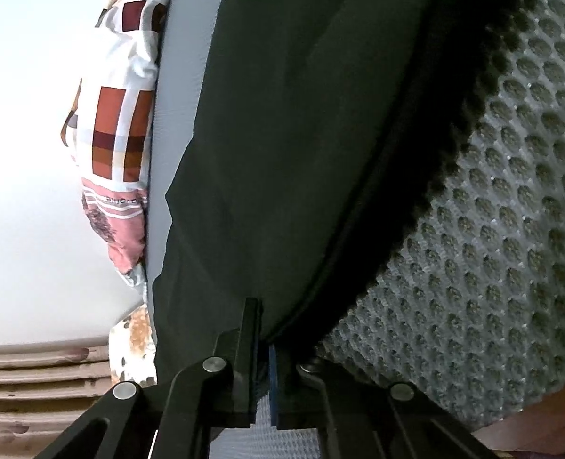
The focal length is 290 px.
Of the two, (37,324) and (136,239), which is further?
(37,324)

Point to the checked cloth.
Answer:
(117, 135)

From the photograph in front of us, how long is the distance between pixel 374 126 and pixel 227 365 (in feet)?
0.248

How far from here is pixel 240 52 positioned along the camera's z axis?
0.128 metres

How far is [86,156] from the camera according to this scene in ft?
1.430

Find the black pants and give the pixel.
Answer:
(315, 102)

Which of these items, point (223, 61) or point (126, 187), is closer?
point (223, 61)

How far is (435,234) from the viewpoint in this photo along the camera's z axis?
6.3 centimetres

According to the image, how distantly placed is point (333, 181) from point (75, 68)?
0.649m

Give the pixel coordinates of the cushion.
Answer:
(527,220)

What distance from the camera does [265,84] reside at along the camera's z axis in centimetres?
11.6

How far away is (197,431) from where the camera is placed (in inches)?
1.99

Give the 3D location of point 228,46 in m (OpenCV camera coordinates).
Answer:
(-0.028, -0.100, 0.135)

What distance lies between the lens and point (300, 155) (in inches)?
3.86

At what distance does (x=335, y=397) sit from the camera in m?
0.064

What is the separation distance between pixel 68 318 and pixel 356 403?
1.291 metres

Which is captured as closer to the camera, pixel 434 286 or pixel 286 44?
pixel 434 286

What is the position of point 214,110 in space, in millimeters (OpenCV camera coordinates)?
(-39, -70, 157)

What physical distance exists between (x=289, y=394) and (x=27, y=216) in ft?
2.850

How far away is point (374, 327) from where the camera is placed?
0.083 m
